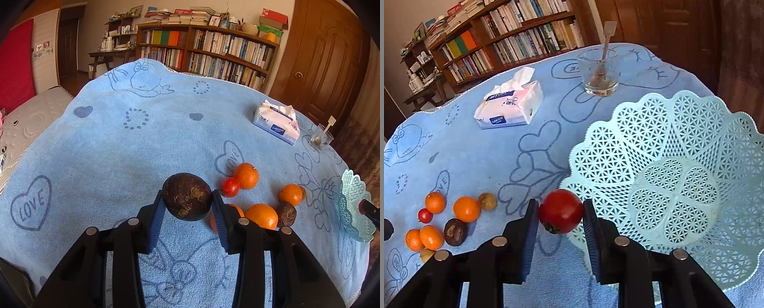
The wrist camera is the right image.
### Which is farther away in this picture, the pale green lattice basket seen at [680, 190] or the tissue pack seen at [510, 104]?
the tissue pack

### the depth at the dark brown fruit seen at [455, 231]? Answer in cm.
~20.7 centimeters

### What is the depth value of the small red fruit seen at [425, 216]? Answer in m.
~0.243 meters

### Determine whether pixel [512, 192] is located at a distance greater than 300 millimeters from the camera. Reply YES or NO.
NO

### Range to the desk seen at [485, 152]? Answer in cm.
~32.5 centimeters

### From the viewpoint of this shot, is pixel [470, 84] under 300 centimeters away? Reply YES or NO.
YES

